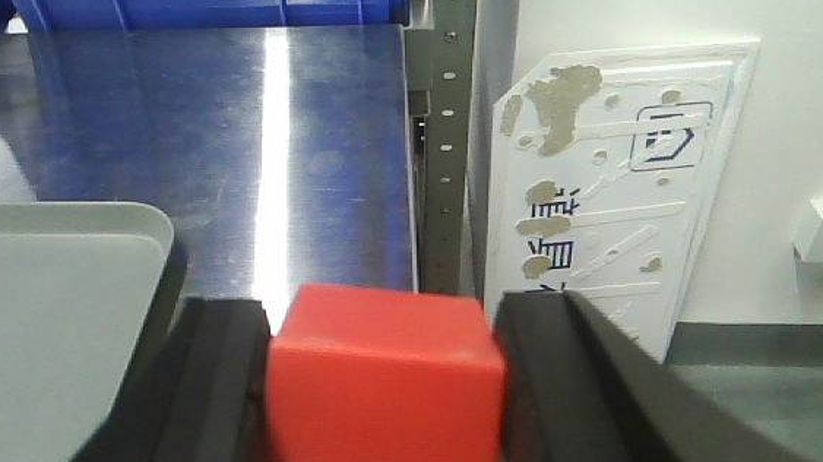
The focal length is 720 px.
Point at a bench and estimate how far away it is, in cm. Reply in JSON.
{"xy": [208, 114], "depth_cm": 51.0}
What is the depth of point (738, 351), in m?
1.239
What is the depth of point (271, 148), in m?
0.475
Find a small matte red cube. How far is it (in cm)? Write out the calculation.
Pixel: (383, 356)
Endpoints: (266, 402), (502, 410)
Span in pixels = sqrt((502 - 266)^2 + (410 - 402)^2) = 236 px
Actual span ≈ 3.1 cm
Distance = focal length * actual span / span in pixels = 720 * 3.1 / 236 = 9.5 cm
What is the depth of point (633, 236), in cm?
102.5
